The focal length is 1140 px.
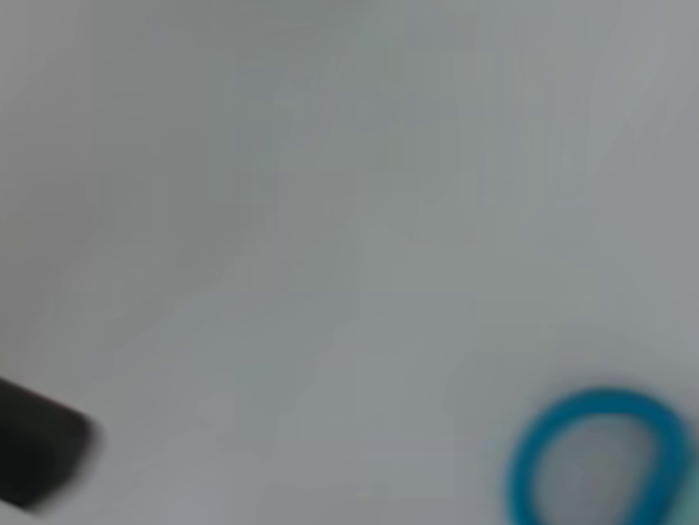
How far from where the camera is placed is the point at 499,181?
0.672 ft

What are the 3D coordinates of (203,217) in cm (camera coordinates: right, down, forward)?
(-2.7, -0.9, 21.5)

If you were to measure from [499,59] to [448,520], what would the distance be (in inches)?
3.26

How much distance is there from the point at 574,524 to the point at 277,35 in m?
0.103

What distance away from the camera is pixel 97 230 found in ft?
0.717

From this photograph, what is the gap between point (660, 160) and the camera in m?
0.199

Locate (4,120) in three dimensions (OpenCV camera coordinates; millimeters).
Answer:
(-66, -27, 223)

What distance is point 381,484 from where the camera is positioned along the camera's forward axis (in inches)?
8.12

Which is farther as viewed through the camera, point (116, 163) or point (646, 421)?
point (116, 163)

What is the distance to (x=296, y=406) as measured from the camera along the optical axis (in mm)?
210

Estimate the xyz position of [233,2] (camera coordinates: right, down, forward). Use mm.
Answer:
(-22, -49, 216)

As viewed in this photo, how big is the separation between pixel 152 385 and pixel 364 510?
46mm

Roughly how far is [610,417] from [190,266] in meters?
0.081

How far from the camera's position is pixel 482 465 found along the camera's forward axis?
0.666 feet

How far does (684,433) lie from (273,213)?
8.3 centimetres

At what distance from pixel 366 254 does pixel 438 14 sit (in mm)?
46

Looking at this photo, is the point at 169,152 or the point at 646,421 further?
the point at 169,152

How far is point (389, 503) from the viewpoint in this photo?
0.675ft

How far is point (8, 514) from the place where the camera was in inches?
8.63

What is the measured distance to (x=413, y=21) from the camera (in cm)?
20.9
